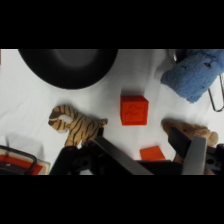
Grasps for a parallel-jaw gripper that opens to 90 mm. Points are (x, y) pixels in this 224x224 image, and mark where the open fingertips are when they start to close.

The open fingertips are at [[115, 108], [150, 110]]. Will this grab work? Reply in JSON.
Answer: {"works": true}

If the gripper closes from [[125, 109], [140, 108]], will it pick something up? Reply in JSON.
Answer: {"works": false, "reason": "too_narrow"}

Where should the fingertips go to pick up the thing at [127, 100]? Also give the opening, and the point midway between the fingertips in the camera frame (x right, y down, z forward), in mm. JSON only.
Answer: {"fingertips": [[116, 109], [149, 108]], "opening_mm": 79, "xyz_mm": [50, -11, 295]}

